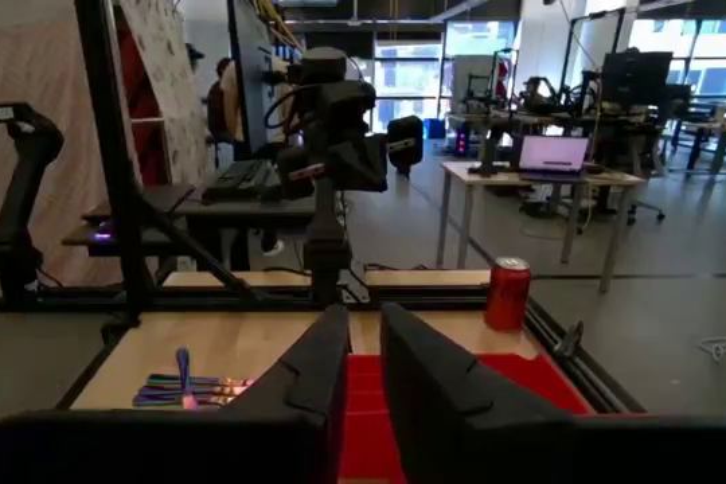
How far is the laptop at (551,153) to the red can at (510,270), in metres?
about 2.056 metres
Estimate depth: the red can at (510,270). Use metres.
about 0.720 metres
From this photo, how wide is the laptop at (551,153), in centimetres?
about 32.9 centimetres
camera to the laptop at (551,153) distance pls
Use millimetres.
about 2432 millimetres
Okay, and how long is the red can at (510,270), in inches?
about 4.9 inches
